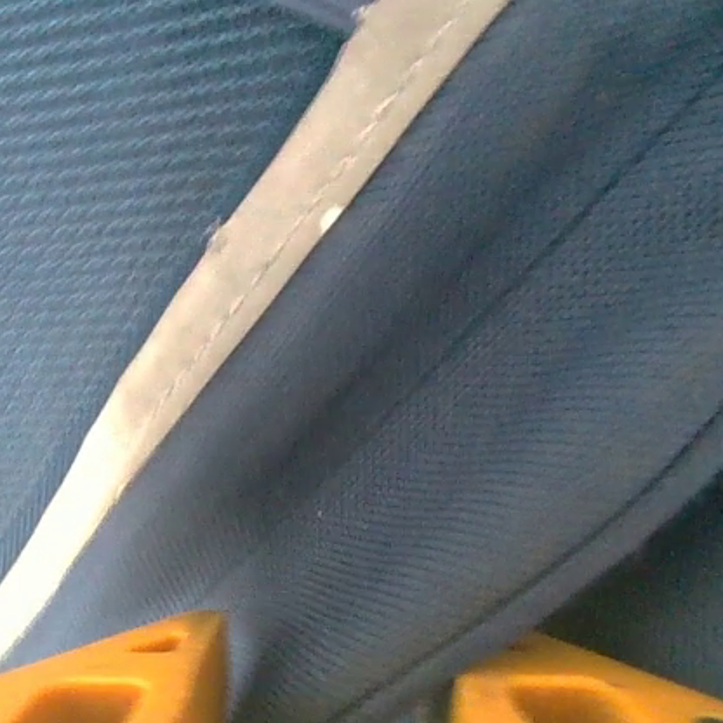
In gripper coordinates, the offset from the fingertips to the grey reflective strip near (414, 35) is 9 millimetres to the right, 74 millimetres up and 15 millimetres forward.
